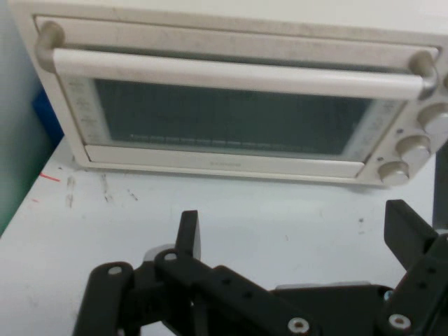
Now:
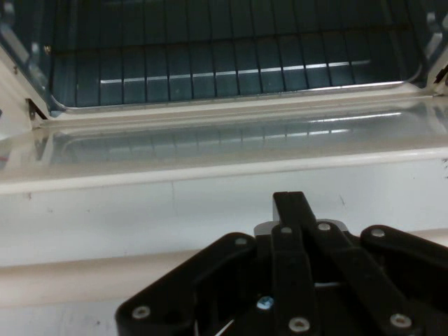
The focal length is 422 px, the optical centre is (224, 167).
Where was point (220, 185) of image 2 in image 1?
[205, 216]
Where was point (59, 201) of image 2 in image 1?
[91, 212]
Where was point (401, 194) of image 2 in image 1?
[328, 239]
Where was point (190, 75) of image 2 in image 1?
[195, 139]
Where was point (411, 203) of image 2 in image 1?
[334, 246]
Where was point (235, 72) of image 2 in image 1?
[227, 141]
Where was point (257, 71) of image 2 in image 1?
[242, 142]
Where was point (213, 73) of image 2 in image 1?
[211, 139]
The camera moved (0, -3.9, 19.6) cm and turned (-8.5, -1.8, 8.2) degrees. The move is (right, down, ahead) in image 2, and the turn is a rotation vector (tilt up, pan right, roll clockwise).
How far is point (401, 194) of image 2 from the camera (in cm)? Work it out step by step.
Same point in image 1: (328, 239)
Lens distortion: small
With the camera's turn undone = (328, 239) rotated by (8.5, 1.8, -8.2) degrees = (346, 160)
Parallax in x = 346 - 401 = -55 px
Pixels from centre = 346 - 224 = 122 px
Depth = (focal length × move right - pixels from centre × move ahead) / parallax = (422 × 0 - 122 × 19.6) / (-55) = (0 - 2391.2) / (-55) = -2391.2 / (-55) = 43.5 cm
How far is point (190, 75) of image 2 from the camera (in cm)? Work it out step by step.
Same point in image 1: (195, 139)
Lens distortion: small
With the camera's turn undone = (195, 139) rotated by (8.5, 1.8, -8.2) degrees = (200, 79)
Parallax in x = 200 - 190 = 10 px
Pixels from centre = 200 - 224 = -24 px
Depth = (focal length × move right - pixels from centre × move ahead) / parallax = (422 × 0 - (-24) × 19.6) / 10 = (0 - (-470.4)) / 10 = 470.4 / 10 = 47.0 cm
